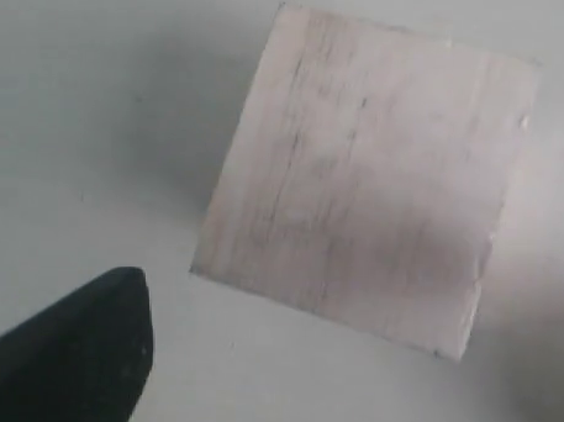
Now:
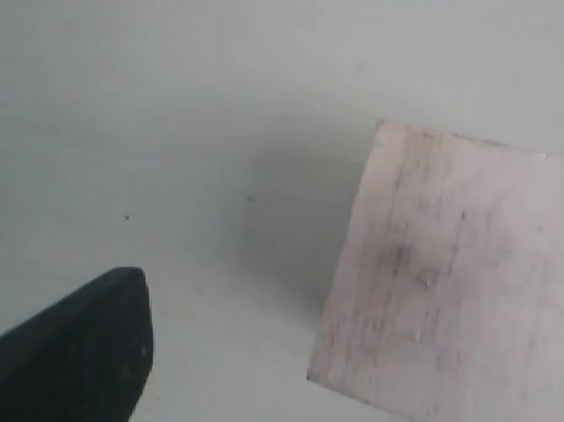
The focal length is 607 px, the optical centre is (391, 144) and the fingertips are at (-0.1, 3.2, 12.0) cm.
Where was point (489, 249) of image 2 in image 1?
[388, 137]
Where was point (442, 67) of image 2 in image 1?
out of view
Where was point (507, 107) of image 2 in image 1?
[416, 11]
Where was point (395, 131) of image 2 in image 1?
[298, 12]
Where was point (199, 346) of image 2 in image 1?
[81, 256]
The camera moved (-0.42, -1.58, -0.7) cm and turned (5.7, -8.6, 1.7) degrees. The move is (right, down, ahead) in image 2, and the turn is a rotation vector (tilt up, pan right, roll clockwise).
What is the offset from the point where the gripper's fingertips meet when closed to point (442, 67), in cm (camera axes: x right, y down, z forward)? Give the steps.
In image 1: out of view, so can't triangulate
Estimated depth ≈ 27.2 cm
Right of the camera = (x − centre x) × depth ÷ focal length = (442 − 391) × 27.2 ÷ 607 = 2.3 cm
Down from the camera = (y − centre y) × depth ÷ focal length = (67 − 144) × 27.2 ÷ 607 = -3.5 cm
Offset = (right, down, depth) − fingertips = (2.3, -3.5, 27.2) − (-0.1, 3.2, 12.0) = (2.4, -6.7, 15.2) cm
If I closed now, would that point be between the fingertips? no
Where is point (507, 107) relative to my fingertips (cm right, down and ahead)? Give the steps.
In image 1: (416, 11)
Lens distortion: small
Without the rotation = (416, 11) rotated by (-5.7, 8.6, -1.7) degrees = (504, 69)
Disparity in y = 69 − 107 = -38 px
Pixels from centre = 69 − 144 = -75 px
Depth = (focal length × move down − pixels from centre × move ahead) ÷ disparity = (607 × (-1.58) − (-75) × (-0.7)) ÷ (-38) = (-959.06 − 52.5) ÷ (-38) = -1011.56 ÷ (-38) = 26.6 cm
Right of the camera = (x − centre x) × depth ÷ focal length = (507 − 391) × 26.6 ÷ 607 = 5.1 cm
Down from the camera = (y − centre y) × depth ÷ focal length = (107 − 144) × 26.6 ÷ 607 = -1.6 cm
Offset = (right, down, depth) − fingertips = (5.1, -1.6, 26.6) − (-0.1, 3.2, 12.0) = (5.2, -4.8, 14.6) cm
If I closed now, would that point be between the fingertips? no
